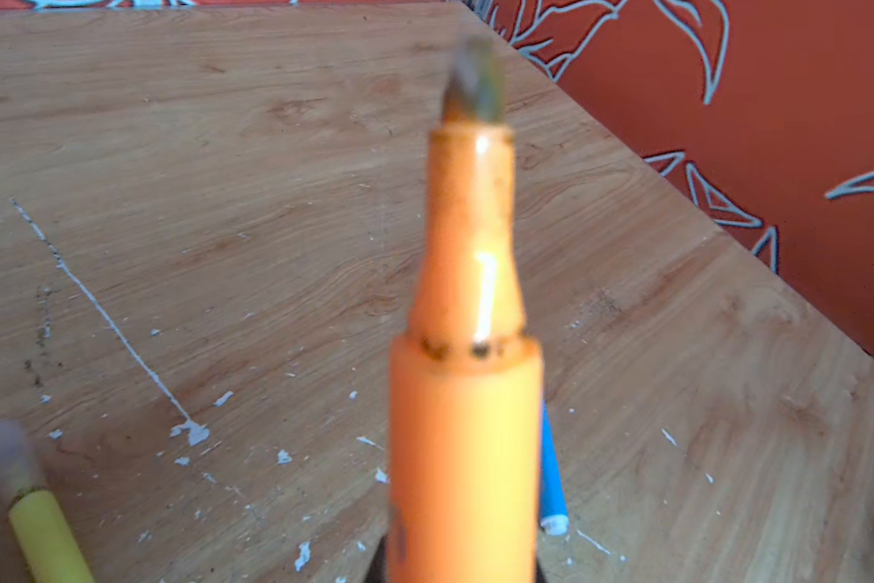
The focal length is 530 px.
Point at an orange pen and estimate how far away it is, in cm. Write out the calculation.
Location: (463, 375)
Endpoints: (389, 400), (541, 404)
Size in pixels = sqrt((541 - 389)**2 + (404 - 400)**2) = 152 px
True size ~ 1.4 cm
Depth = focal length * true size / size in pixels = 530 * 1.4 / 152 = 4.9 cm
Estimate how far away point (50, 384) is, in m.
0.254
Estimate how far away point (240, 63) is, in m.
0.472
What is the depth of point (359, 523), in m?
0.263
